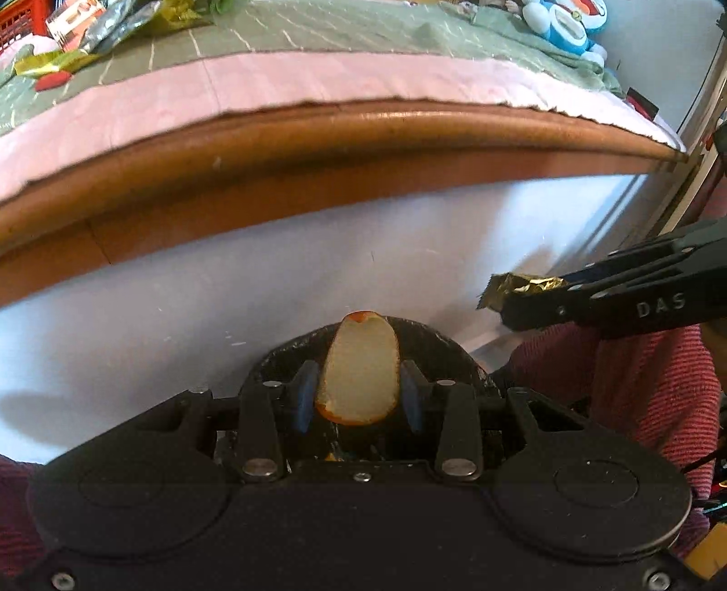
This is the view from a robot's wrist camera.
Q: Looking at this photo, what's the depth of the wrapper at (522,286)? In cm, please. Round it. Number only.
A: 18
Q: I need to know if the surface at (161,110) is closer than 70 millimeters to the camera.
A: no
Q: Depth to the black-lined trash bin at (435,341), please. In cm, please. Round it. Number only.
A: 36
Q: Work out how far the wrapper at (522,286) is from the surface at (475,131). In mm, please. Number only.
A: 91
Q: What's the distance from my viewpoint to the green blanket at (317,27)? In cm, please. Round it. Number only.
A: 21
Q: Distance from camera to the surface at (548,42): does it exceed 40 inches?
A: no
